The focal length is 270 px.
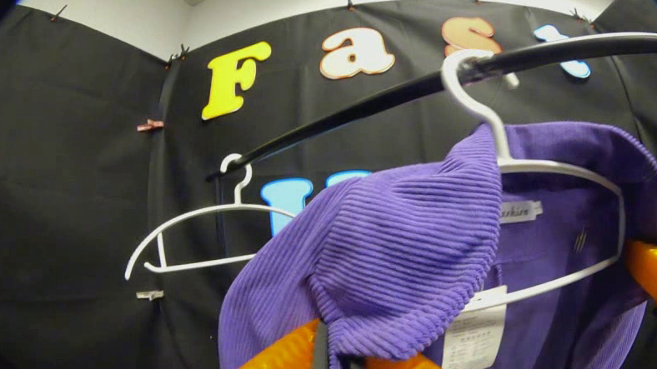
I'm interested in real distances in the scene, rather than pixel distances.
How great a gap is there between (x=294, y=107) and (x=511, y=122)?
643 millimetres

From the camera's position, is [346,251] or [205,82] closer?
[346,251]

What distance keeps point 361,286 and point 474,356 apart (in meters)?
0.113

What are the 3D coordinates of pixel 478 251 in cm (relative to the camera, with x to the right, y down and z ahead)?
(6.4, 3.2, 9.8)

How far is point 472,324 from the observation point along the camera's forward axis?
0.417 ft

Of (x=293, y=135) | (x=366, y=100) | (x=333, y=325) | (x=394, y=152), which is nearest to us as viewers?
(x=333, y=325)

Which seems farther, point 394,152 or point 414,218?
point 394,152

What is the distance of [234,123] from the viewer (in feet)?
2.726

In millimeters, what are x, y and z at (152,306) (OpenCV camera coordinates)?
(-669, 516, 744)

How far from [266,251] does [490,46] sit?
920 mm

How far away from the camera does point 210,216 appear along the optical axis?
0.825 meters

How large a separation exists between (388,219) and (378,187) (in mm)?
22

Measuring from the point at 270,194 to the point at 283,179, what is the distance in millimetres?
64

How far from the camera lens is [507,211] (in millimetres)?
136

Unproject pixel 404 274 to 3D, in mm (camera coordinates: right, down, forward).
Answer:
(32, 43, 102)

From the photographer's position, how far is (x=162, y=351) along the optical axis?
0.694m

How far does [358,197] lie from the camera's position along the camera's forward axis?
0.407 feet

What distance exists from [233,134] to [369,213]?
81.2 centimetres

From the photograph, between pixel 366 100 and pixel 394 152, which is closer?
pixel 366 100

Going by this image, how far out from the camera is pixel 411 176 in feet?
0.422

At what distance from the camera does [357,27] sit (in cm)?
77.8

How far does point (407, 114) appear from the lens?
27.16 inches

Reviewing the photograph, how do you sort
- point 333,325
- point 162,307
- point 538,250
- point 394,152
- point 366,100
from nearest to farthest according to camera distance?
point 333,325 → point 538,250 → point 366,100 → point 394,152 → point 162,307
